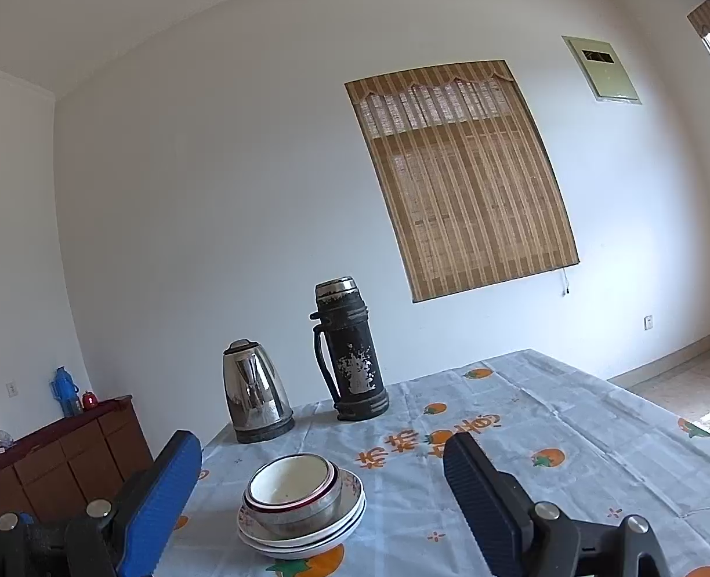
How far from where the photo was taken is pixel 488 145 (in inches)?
83.19

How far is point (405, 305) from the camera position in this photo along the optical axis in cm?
212.1

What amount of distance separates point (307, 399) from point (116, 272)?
1.716 m

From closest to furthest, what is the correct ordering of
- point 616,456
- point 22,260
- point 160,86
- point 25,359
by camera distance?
point 616,456 → point 25,359 → point 22,260 → point 160,86

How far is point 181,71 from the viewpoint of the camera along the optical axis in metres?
2.228

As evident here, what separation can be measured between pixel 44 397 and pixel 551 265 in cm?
365.1

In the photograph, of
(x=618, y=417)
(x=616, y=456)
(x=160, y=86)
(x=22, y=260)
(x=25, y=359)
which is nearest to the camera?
(x=616, y=456)

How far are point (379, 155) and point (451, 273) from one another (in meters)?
0.861

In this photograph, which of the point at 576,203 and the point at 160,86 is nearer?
the point at 576,203

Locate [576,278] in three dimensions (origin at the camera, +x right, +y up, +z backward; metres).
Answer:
(1.482, 0.116, -2.052)

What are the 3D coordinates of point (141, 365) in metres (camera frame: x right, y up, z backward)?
(-1.558, -0.525, -2.233)

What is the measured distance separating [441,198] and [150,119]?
2.229 metres

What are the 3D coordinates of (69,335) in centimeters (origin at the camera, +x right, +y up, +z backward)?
(-230.7, -29.9, -219.7)

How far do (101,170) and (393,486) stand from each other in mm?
3050

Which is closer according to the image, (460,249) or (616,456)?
(616,456)

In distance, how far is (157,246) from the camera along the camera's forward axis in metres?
2.211

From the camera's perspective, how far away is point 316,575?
1.001ft

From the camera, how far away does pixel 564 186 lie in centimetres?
206.2

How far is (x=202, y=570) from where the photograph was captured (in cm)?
32.2

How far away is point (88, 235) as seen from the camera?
2.262 meters

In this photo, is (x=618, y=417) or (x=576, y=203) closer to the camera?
(x=618, y=417)

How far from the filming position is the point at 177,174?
2205 mm

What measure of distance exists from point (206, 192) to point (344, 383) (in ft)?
6.209
